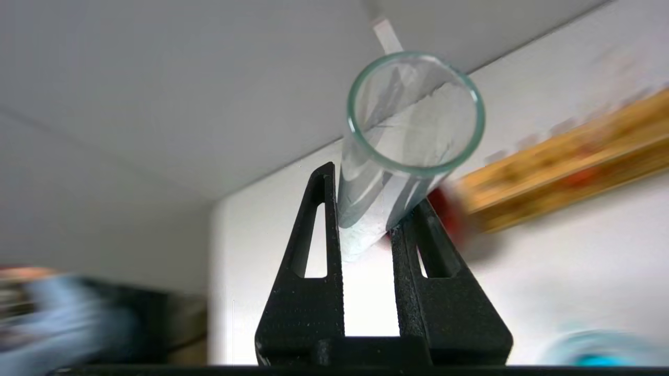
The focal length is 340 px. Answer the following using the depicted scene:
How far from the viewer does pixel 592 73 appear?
379mm

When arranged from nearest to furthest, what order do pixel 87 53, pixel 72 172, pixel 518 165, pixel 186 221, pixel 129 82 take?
pixel 518 165 < pixel 87 53 < pixel 129 82 < pixel 72 172 < pixel 186 221

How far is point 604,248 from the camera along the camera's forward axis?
0.314 metres

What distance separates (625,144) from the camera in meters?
0.264

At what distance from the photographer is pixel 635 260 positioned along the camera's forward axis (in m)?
0.300

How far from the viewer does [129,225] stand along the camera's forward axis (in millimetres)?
626

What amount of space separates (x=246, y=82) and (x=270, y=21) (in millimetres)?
84

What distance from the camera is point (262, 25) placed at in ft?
1.172

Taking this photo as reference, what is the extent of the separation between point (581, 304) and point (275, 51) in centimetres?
40.0

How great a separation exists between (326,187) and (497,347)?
0.226 feet

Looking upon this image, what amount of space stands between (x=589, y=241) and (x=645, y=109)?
12.7 cm

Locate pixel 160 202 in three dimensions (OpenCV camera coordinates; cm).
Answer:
(-29.8, 3.0, 58.6)

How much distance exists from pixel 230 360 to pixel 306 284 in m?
0.461

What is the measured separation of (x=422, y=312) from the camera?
73 mm

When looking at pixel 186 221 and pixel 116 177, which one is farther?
pixel 186 221

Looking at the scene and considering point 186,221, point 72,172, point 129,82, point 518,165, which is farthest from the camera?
point 186,221

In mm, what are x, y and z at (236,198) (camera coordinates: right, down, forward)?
(-166, 23, 593)

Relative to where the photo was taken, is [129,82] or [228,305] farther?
[228,305]

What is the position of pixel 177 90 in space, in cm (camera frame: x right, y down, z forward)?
(-18.4, -11.4, 40.4)

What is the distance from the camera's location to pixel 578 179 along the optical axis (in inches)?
12.96

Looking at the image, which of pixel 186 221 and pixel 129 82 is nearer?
pixel 129 82

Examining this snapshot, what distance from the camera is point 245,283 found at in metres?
0.506

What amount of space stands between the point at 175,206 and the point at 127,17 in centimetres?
35.4
